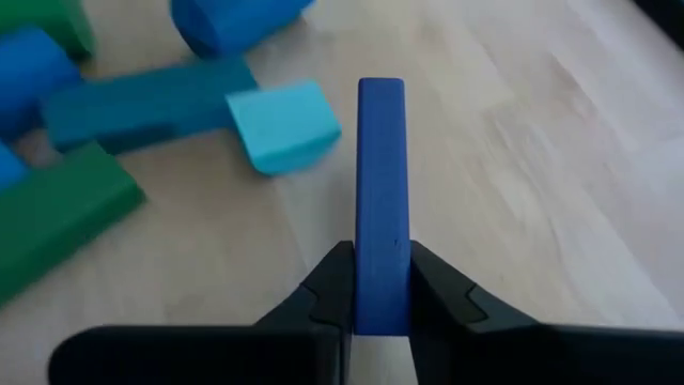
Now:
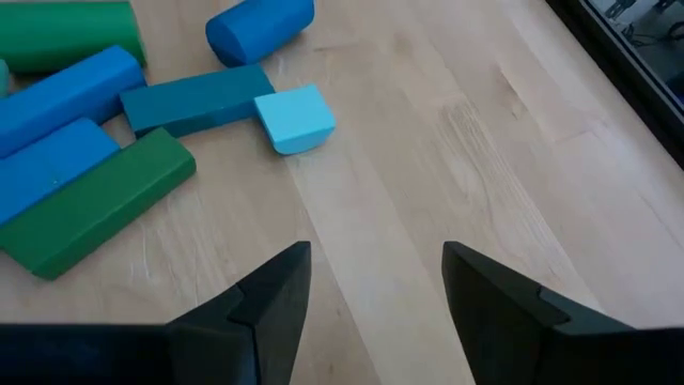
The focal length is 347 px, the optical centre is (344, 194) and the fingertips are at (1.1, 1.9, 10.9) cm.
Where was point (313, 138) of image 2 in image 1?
[308, 150]
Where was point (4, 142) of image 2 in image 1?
out of view
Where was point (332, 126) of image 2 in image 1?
[337, 131]
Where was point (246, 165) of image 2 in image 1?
[218, 188]
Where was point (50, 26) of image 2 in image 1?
out of view
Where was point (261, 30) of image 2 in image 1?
[242, 12]
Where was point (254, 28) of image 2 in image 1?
[233, 9]
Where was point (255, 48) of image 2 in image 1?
[235, 35]
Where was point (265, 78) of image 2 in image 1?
[247, 72]
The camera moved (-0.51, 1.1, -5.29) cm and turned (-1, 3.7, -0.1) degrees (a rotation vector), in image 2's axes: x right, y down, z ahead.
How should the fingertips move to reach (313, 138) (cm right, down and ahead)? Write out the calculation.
Match in image 1: (308, 150)
Lens distortion: small
With the camera's turn undone = (308, 150) rotated by (1, -3.7, 0.1) degrees = (285, 143)
Shift in x = 285 − 313 = -28 px
Pixels from centre = 285 − 344 = -59 px
Depth = (focal length × move right − pixels from centre × move ahead) ÷ shift = (347 × (-0.51) − (-59) × (-5.29)) ÷ (-28) = (-176.97 − 312.11) ÷ (-28) = -489.08 ÷ (-28) = 17.5 cm
Right of the camera = (x − centre x) × depth ÷ focal length = (313 − 344) × 17.5 ÷ 347 = -1.6 cm
Down from the camera = (y − centre y) × depth ÷ focal length = (138 − 194) × 17.5 ÷ 347 = -2.8 cm
Offset = (right, down, depth) − fingertips = (-1.6, -2.8, 17.5) − (1.1, 1.9, 10.9) = (-2.7, -4.7, 6.6) cm
Would the fingertips close on that exact spot? no
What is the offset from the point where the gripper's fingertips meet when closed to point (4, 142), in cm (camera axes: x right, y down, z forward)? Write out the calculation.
Match in image 1: out of view, so can't triangulate
Estimated depth ≈ 13.8 cm
Right of the camera ≈ -13.7 cm
Down from the camera ≈ -2.1 cm
Offset = (right, down, depth) − fingertips = (-13.7, -2.1, 13.8) − (1.1, 1.9, 10.9) = (-14.8, -4.0, 2.9) cm
Would the fingertips close on that exact spot? no
